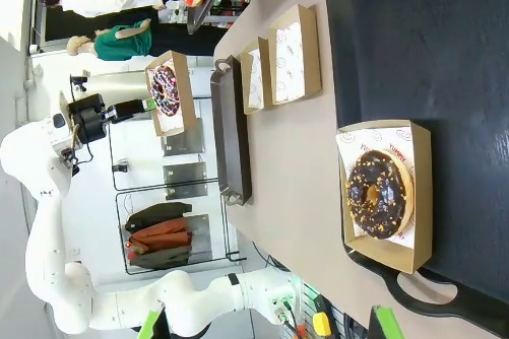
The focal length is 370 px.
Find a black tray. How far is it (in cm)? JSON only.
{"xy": [220, 92], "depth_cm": 109.2}
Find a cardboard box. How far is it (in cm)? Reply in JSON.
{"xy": [166, 125], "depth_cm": 65.2}
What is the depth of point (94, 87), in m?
3.983
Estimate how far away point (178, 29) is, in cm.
262.0
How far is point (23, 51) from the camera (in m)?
3.536
